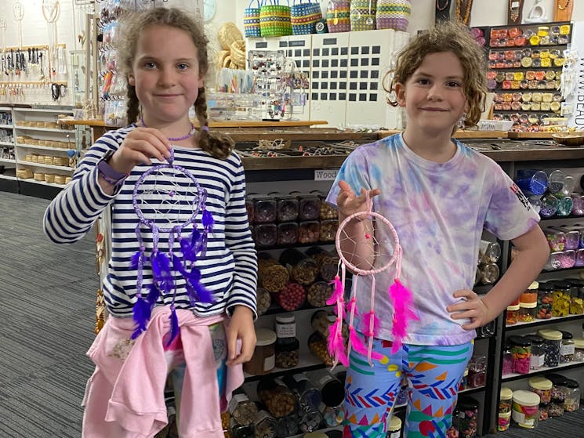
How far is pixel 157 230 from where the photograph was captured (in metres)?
1.39

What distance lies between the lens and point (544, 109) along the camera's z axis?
6496 mm

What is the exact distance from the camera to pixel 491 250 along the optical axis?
8.84ft

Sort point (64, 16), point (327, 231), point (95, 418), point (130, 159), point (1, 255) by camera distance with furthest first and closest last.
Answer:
point (64, 16)
point (1, 255)
point (327, 231)
point (95, 418)
point (130, 159)

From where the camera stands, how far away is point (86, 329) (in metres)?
4.15

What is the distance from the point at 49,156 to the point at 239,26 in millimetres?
3574

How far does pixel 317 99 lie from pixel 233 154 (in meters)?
5.49

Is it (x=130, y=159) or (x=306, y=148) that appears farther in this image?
(x=306, y=148)

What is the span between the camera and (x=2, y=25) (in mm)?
10789

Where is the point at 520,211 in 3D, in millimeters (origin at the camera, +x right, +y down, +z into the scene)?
(645, -20, 1679)

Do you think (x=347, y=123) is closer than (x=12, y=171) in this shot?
Yes

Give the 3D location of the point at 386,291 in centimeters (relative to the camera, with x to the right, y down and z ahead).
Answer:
(25, 19, 158)

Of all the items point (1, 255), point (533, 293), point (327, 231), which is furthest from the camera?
point (1, 255)

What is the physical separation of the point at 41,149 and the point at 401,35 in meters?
6.38

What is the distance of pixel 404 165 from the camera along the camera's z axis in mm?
1609

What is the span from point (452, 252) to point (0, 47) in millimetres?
11475

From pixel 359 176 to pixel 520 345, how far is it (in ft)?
5.87

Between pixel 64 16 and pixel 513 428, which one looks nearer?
pixel 513 428

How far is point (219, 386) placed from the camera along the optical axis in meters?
1.55

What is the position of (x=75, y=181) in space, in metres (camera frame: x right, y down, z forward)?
(-0.48, -0.08, 1.33)

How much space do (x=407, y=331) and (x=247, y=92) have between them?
2.91 m

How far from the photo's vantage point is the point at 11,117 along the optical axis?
32.7ft

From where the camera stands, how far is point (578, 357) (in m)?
3.11
